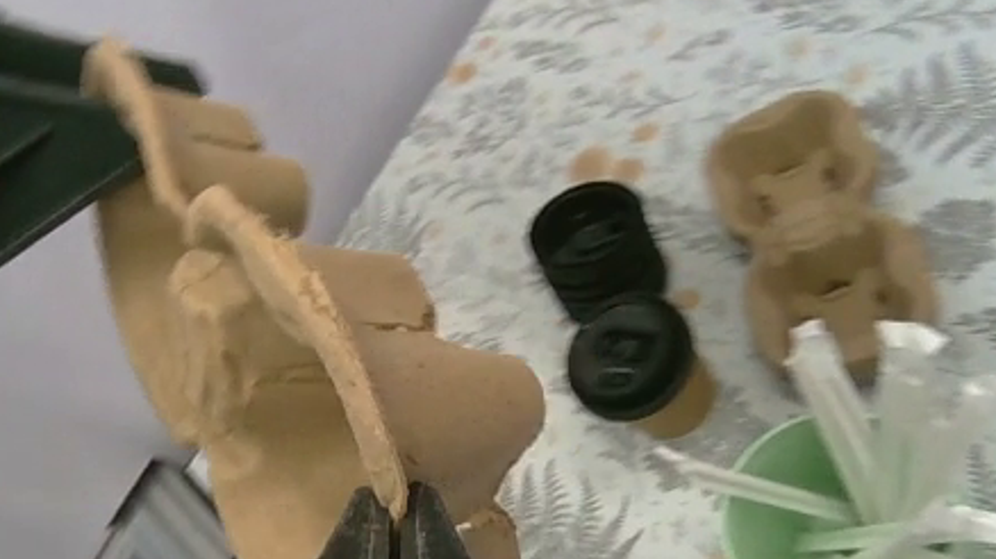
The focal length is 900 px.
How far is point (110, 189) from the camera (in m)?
0.273
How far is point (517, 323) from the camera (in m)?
0.773
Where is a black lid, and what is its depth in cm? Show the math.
Position in the image: (631, 360)
Edges: (579, 399), (685, 320)
Apparent span = sqrt((685 - 579)**2 + (399 - 320)**2) = 132 px
Physical span ~ 8.3 cm
Distance from the camera = focal length * physical span / apparent span = 900 * 8.3 / 132 = 56.6 cm
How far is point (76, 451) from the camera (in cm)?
92.8
